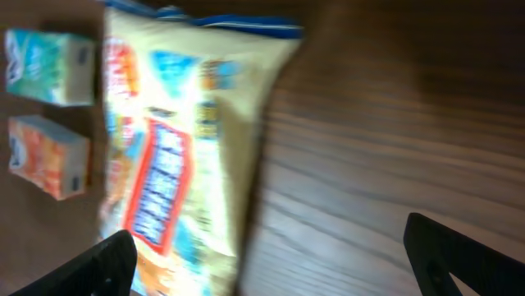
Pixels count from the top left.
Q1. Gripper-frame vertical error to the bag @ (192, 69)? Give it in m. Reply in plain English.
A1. Move 0.051 m up.

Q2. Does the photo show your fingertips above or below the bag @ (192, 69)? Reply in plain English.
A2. In the photo, the fingertips are below the bag @ (192, 69).

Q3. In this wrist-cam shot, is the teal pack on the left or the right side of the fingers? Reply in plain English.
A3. Hmm, left.

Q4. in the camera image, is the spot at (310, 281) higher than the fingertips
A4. No.

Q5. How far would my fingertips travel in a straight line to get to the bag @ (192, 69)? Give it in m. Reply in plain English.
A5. The bag @ (192, 69) is 0.090 m away.

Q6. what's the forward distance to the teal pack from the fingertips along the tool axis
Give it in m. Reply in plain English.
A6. It's 0.131 m.

